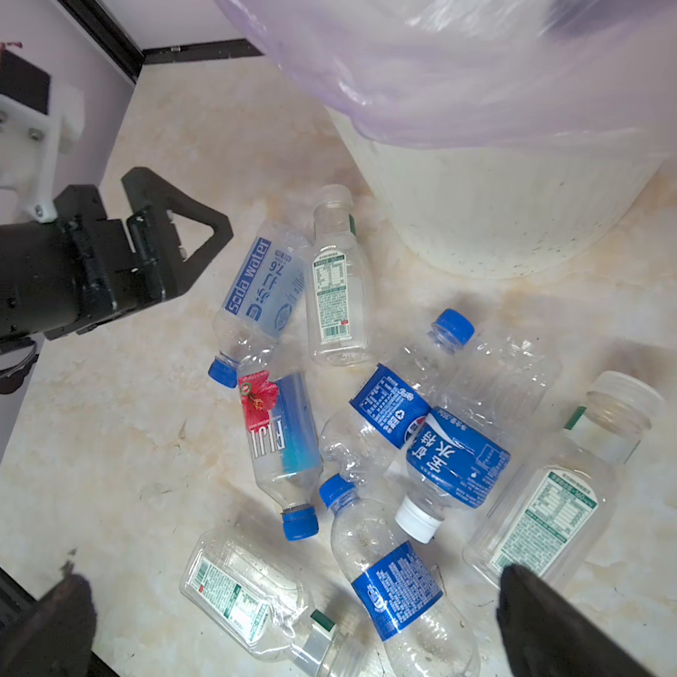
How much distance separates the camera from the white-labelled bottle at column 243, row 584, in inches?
~13.6 in.
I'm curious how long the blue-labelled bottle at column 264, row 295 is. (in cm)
~16.0 cm.
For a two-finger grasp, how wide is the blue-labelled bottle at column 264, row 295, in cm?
~6.6 cm.
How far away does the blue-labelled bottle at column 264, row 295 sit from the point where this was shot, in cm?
~40.0 cm.
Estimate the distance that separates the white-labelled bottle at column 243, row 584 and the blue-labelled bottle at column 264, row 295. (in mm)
~238 mm.
